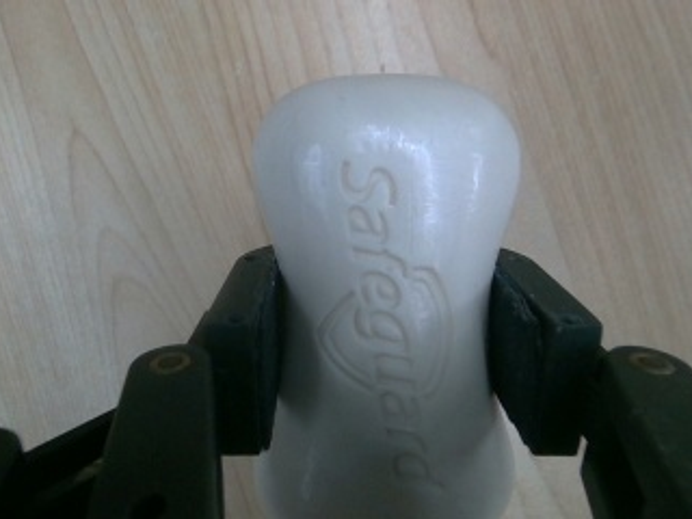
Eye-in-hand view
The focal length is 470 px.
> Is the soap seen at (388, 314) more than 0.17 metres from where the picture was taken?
No
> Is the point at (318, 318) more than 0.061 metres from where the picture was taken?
Yes
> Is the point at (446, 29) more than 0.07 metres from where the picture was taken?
Yes
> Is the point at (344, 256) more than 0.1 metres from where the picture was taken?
No
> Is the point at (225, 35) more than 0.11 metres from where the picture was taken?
Yes
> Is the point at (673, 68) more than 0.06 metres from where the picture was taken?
Yes
